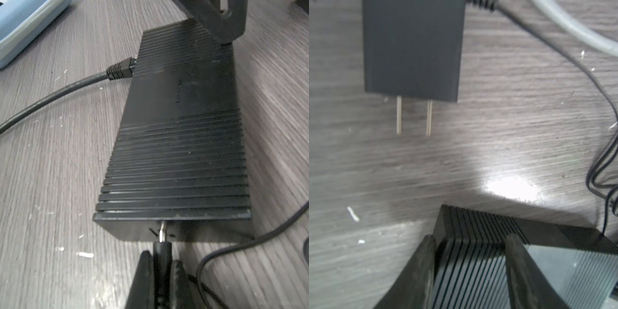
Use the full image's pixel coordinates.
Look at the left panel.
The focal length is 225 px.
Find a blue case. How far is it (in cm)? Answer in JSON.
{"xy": [13, 21], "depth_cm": 29.3}
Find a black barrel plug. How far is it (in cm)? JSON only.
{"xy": [163, 249], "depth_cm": 9.1}
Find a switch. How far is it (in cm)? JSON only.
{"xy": [176, 135], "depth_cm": 10.9}
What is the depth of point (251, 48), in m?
0.169
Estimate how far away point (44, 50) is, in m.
0.290
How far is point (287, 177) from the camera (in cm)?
10.9
